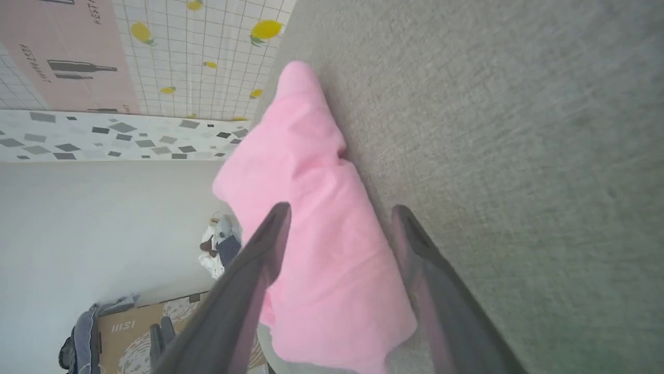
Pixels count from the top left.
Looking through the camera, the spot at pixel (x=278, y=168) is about 183 millimetres away.
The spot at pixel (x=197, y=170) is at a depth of 1494 millimetres.
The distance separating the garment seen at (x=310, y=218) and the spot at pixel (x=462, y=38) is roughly 119 millimetres.
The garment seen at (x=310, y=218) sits 156 millimetres from the camera.
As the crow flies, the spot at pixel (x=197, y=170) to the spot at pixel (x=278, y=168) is 1512 millimetres.
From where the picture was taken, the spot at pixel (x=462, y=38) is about 110 millimetres away.
